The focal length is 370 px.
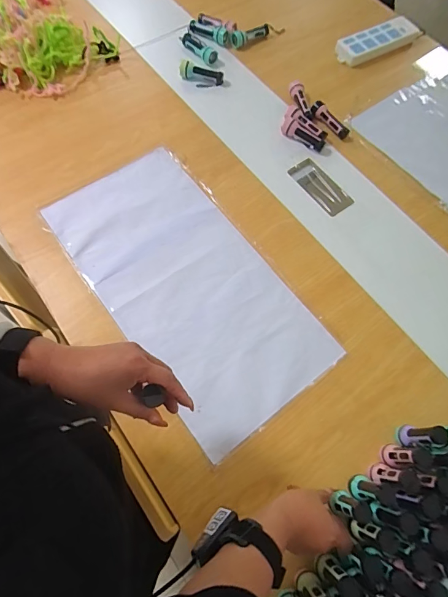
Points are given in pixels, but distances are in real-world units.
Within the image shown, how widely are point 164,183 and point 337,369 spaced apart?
51.1 cm

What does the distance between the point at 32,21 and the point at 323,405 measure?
1.047 meters

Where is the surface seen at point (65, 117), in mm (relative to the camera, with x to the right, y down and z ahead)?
(-366, -419, 846)

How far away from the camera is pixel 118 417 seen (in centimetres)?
58.9

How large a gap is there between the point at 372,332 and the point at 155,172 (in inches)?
21.48

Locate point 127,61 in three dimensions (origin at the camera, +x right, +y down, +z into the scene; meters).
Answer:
(-0.243, -0.595, 0.916)

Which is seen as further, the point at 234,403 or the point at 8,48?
the point at 8,48

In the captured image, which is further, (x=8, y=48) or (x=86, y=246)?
(x=8, y=48)

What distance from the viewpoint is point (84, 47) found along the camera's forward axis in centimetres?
88.3

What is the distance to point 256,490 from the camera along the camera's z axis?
0.563m

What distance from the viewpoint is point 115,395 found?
0.367m

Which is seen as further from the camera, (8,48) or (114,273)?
(8,48)

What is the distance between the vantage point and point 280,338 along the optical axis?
0.658m

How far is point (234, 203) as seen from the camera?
77.2 centimetres

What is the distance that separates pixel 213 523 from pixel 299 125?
0.791m

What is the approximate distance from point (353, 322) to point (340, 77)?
2.197ft

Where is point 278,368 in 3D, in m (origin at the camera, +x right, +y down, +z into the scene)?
(0.096, 0.121, 0.636)

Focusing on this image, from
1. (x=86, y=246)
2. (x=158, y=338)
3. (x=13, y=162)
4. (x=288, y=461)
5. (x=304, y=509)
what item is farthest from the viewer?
(x=13, y=162)

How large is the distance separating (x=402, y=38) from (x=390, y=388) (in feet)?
3.013

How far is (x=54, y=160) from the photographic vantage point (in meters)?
0.807

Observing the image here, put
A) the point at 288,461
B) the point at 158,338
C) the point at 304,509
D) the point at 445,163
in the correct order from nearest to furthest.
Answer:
the point at 304,509, the point at 288,461, the point at 158,338, the point at 445,163

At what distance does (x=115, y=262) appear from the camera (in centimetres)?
71.3

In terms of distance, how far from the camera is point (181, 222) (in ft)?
2.455
